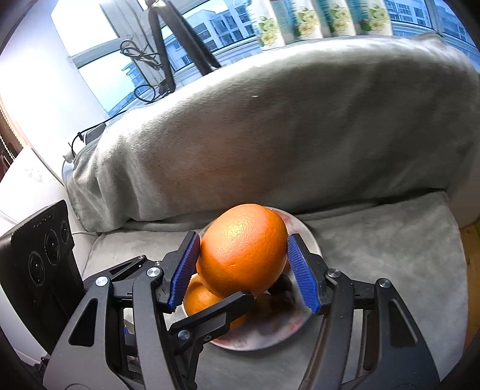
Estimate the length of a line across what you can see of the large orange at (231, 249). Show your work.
Real size: about 5.5 cm
Opposite edges: (200, 247), (285, 254)
Size in pixels = sqrt((285 - 200)^2 + (254 - 247)^2) = 85 px
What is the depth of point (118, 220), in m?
0.328
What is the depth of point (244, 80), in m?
0.127
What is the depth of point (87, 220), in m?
0.371
